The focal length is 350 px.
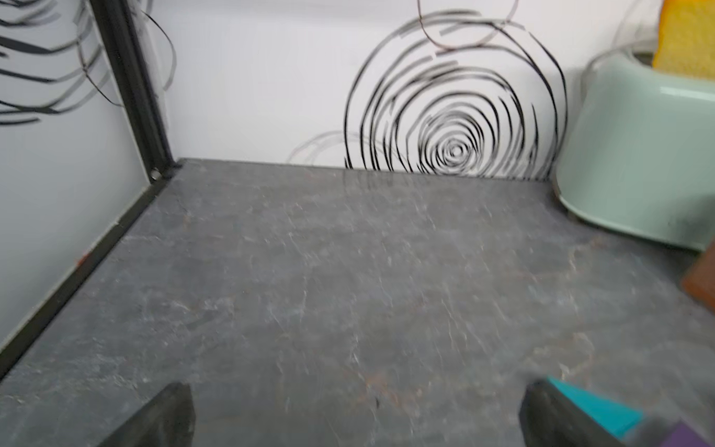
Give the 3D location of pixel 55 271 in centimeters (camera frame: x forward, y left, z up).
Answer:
(35.9, 30.9, -4.4)

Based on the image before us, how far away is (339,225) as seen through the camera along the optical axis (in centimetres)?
39.4

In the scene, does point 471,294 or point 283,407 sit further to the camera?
point 471,294

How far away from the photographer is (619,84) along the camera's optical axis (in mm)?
342

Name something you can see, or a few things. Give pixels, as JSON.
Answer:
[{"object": "teal wedge", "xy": [601, 410]}]

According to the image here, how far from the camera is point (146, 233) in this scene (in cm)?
37.0

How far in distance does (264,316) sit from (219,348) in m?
0.04

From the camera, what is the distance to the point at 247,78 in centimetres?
46.5

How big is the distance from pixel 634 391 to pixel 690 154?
0.21 meters

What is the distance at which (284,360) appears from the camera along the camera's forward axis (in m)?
0.28

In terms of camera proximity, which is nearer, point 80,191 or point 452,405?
point 452,405

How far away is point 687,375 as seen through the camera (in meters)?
0.28

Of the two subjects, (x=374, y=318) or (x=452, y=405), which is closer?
(x=452, y=405)

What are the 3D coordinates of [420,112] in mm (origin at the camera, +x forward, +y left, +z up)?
(487, -88, 148)

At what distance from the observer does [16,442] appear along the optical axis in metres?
0.23

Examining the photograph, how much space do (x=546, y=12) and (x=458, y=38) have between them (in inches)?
4.19

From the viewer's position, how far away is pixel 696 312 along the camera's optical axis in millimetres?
329

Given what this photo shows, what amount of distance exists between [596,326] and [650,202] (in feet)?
0.49
